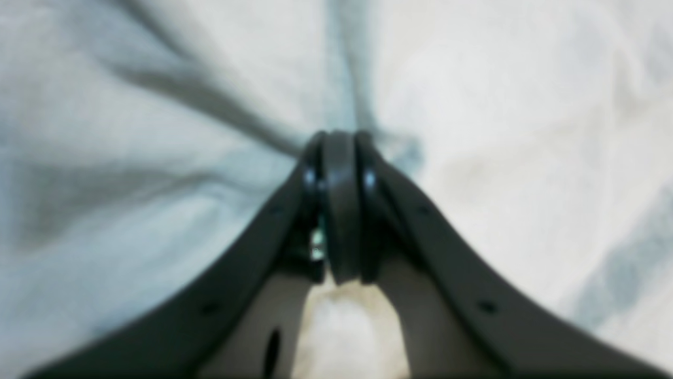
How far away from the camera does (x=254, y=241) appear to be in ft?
0.25

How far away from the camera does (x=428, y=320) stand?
71 millimetres

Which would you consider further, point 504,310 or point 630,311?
point 630,311

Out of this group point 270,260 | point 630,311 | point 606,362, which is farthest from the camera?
point 630,311

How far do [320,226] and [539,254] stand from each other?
3.75 inches

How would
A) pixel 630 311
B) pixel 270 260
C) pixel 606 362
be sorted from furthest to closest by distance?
pixel 630 311, pixel 270 260, pixel 606 362

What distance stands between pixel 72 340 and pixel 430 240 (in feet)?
0.38

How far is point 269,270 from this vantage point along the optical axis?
7.0 cm

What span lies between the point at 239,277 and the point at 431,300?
0.04m

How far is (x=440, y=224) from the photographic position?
8.1 centimetres

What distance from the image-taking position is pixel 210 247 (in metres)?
0.12

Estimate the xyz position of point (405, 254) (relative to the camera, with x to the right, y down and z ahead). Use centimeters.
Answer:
(1.5, 1.5, 7.9)

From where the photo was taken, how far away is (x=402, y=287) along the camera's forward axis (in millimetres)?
84

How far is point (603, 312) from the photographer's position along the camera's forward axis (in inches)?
6.24

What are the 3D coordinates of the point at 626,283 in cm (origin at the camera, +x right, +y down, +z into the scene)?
(13.1, 4.2, 15.5)

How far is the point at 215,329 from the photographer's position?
56 mm

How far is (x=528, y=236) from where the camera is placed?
13.7 centimetres

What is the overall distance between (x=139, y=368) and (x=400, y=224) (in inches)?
2.22

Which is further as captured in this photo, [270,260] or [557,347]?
[270,260]

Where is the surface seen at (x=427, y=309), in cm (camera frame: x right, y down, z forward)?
(1.8, 2.4, 7.1)

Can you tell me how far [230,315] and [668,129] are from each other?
6.78 inches
